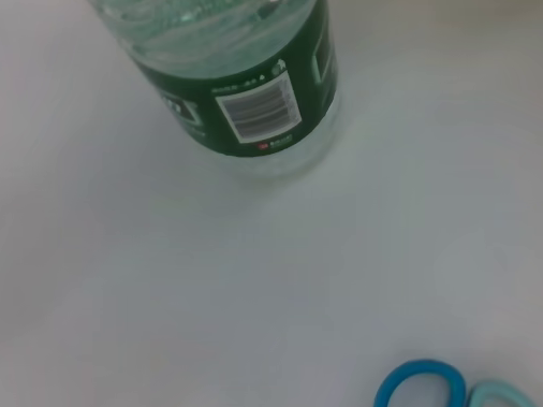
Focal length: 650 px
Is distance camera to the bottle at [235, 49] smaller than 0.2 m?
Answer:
Yep
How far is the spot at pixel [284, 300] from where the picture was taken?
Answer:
Approximately 0.227 m
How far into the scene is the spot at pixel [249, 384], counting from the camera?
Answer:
Approximately 0.220 m
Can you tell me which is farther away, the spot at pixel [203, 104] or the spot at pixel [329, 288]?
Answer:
The spot at pixel [329, 288]
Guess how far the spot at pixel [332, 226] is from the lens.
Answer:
Approximately 0.233 m
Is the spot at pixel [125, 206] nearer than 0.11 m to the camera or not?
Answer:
Nope
